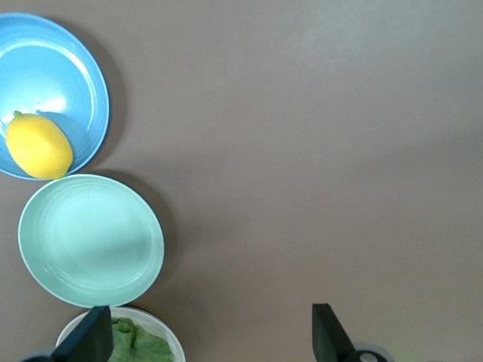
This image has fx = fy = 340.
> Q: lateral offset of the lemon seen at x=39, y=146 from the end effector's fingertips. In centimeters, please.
left by 21.5
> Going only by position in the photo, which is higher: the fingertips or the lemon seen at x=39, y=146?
the lemon seen at x=39, y=146
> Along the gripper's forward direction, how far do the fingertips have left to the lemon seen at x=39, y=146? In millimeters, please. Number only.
242
